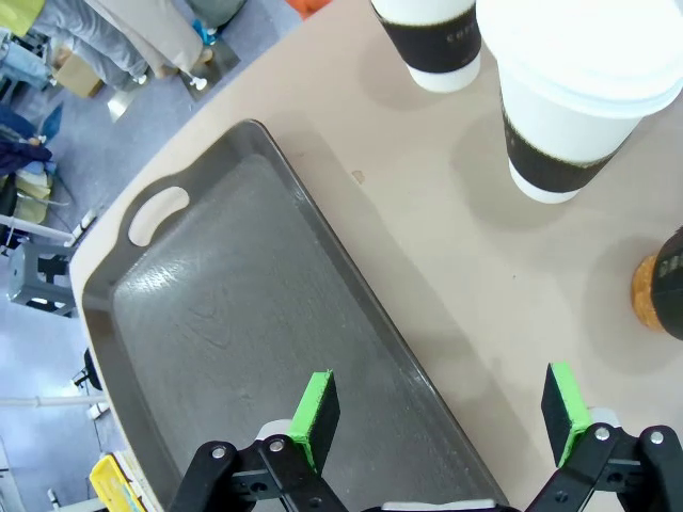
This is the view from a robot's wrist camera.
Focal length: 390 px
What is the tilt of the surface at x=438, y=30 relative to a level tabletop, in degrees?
approx. 90 deg
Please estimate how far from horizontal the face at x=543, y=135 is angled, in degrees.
approx. 85 deg
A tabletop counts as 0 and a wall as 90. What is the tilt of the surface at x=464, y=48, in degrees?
approx. 87 deg
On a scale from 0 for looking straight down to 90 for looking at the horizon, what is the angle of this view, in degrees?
approx. 23 deg
